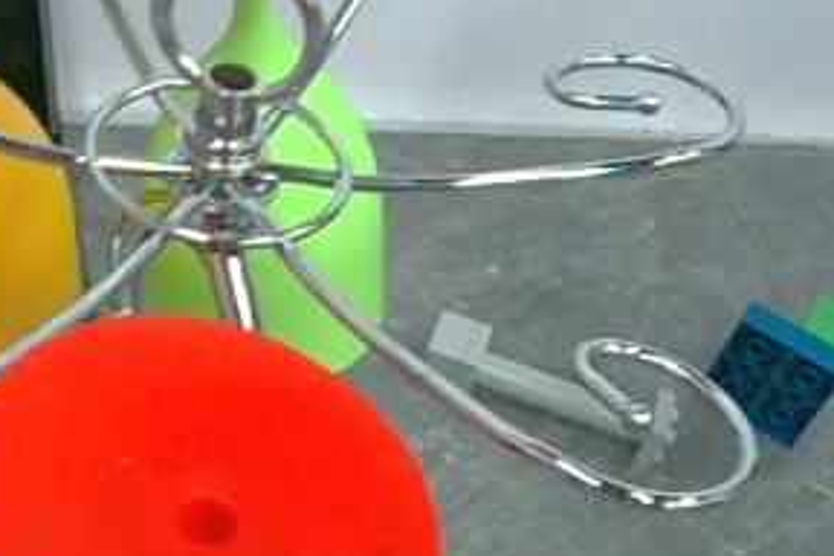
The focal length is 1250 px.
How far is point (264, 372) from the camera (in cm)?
20.5
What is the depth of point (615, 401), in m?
0.665
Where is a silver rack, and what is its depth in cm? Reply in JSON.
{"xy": [233, 108], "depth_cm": 25.1}
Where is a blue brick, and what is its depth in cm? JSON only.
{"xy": [780, 369], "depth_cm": 68.3}
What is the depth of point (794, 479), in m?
0.701
